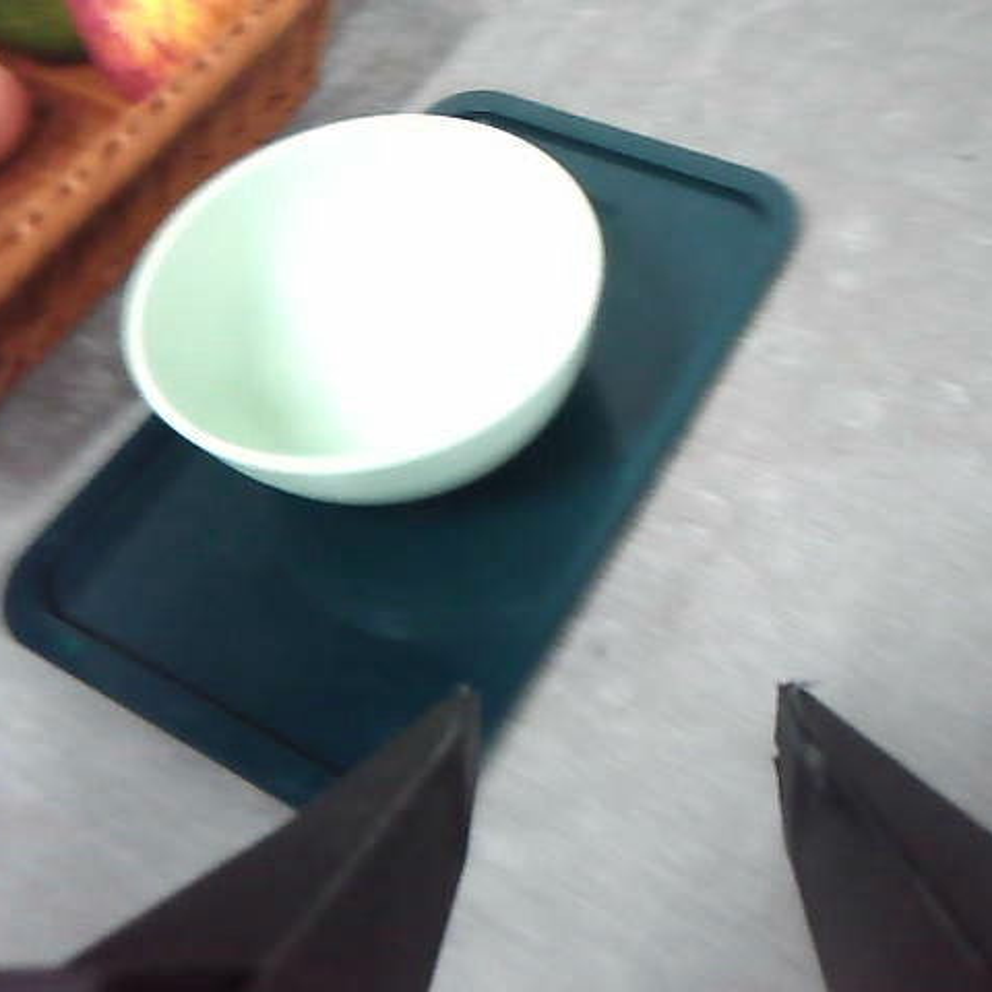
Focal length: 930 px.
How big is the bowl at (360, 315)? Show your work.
Real size ~ 12.7 cm
Edge pixels: (139, 259), (585, 348)
Size in pixels = sqrt((585 - 139)**2 + (348 - 259)**2) = 455 px
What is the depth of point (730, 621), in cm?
27.4
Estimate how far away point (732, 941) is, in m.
0.23
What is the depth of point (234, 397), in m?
0.28
